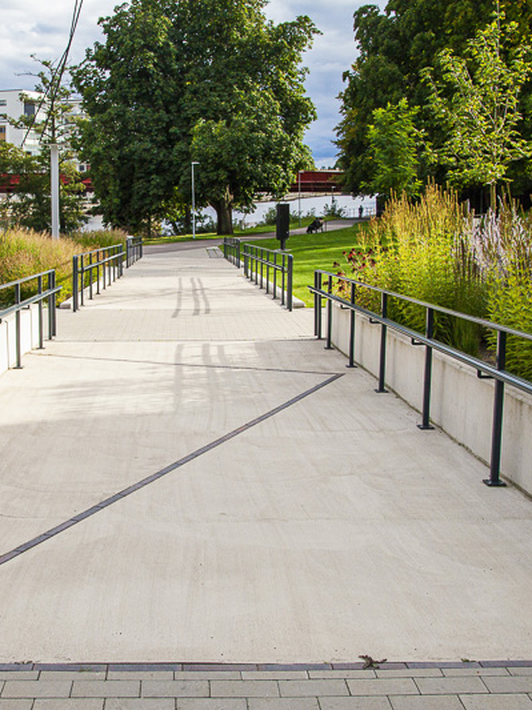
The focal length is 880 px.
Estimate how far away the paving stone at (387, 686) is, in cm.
294.9
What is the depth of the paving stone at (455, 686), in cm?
295.7
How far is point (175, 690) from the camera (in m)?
2.944
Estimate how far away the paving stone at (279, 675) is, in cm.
303.1
